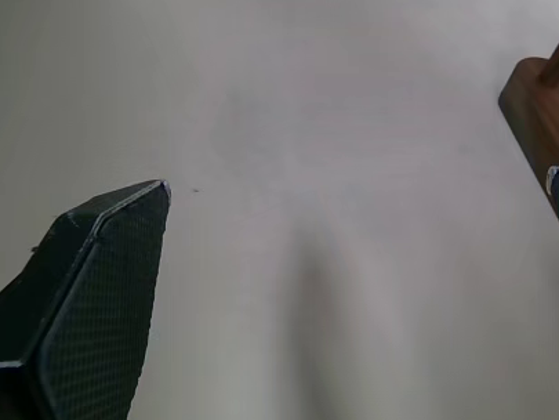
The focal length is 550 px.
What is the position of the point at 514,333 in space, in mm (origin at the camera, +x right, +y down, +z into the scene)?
(70, 37, 163)

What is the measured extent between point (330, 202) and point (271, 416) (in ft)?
0.23

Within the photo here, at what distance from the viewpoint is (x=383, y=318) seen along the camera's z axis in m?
0.17

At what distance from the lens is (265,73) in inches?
8.51

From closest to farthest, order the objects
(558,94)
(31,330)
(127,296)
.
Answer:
(31,330), (127,296), (558,94)

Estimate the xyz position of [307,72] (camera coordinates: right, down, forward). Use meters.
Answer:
(0.011, -0.056, 0.218)

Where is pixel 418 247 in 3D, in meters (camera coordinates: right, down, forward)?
(0.046, 0.012, 0.180)

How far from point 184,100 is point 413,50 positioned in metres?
0.10

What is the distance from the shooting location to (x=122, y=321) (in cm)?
7.9

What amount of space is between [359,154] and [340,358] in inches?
2.95

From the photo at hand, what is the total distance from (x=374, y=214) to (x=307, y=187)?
2.5 centimetres

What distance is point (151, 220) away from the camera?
0.307 ft

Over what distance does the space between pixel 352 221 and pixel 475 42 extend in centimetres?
11.4

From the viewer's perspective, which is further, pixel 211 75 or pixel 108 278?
pixel 211 75

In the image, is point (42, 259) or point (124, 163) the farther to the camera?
point (124, 163)

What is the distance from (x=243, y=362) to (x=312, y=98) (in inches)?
4.09

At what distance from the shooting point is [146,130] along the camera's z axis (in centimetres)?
19.9

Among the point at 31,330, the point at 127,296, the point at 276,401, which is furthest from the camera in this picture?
the point at 276,401

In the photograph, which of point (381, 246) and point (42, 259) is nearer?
point (42, 259)

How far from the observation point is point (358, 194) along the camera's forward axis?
0.622ft

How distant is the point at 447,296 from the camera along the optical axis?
17.1 cm

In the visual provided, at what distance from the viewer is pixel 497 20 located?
0.24m

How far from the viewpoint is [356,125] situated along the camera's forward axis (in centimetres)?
20.6
